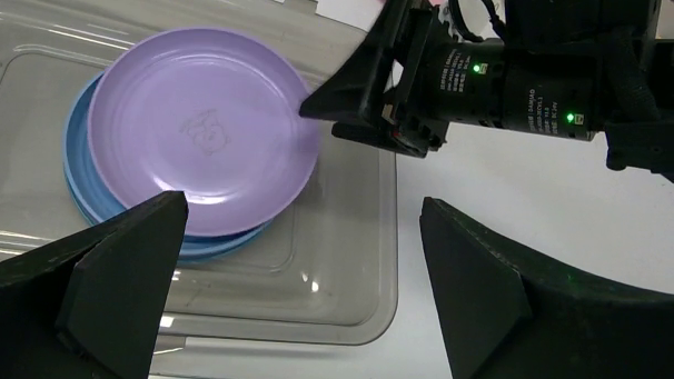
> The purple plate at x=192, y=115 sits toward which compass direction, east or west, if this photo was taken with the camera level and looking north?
west
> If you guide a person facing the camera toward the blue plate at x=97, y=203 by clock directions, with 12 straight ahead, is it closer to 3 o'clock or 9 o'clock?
3 o'clock
